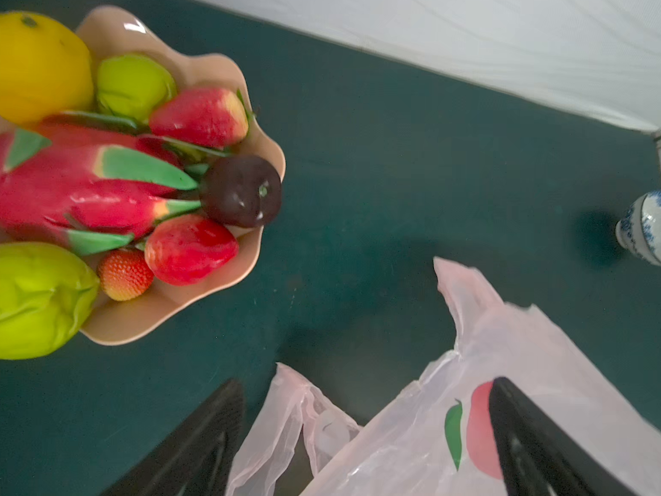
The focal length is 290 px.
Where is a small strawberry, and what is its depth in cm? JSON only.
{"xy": [123, 273], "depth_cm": 21.9}
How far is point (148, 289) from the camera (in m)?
0.245
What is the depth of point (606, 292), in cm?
47.0
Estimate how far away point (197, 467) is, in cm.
7.2
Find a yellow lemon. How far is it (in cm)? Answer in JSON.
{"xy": [26, 67], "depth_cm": 18.0}
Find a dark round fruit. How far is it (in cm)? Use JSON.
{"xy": [242, 191], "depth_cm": 21.8}
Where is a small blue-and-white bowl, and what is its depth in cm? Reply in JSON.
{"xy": [654, 228], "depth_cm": 45.6}
